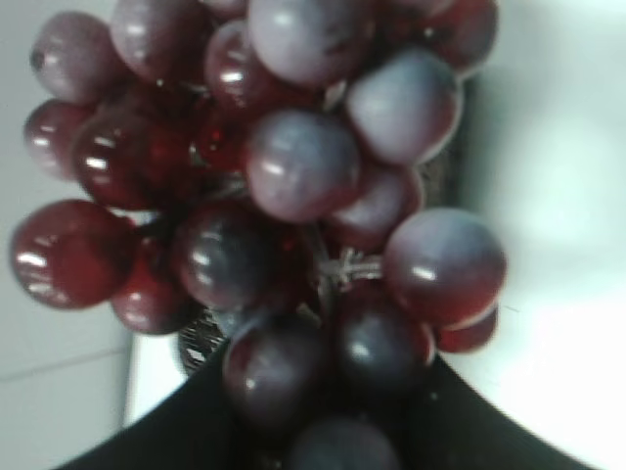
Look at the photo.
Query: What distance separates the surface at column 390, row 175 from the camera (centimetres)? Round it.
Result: 8 centimetres
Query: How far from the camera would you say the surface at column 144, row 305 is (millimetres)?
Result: 92 millimetres
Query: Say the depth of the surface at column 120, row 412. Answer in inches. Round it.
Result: 38 inches
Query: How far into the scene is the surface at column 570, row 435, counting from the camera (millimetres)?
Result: 305 millimetres
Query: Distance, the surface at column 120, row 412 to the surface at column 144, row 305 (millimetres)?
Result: 1012 millimetres
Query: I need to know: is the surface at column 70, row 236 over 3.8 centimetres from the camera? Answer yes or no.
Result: yes
